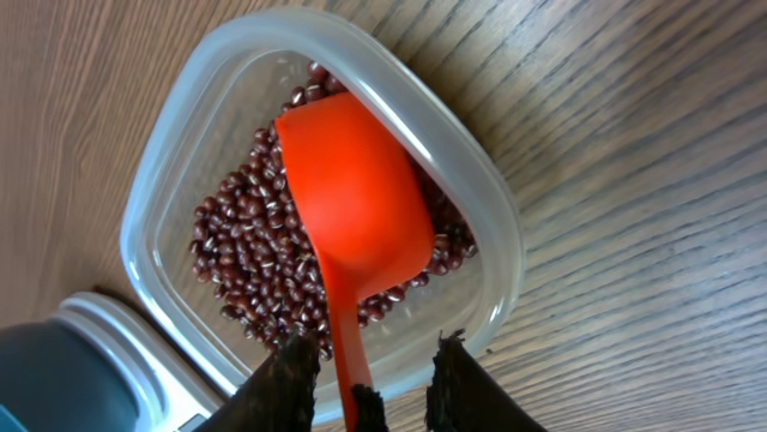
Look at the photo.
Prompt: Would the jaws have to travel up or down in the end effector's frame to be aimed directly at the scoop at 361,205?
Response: It's up in the gripper's frame.

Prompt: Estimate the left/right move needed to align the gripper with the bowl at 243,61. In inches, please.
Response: 1.5in left, more or less.

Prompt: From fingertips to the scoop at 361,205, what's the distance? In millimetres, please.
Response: Looks like 43mm.

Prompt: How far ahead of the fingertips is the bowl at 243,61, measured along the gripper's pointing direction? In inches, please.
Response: Around 1.8in forward.

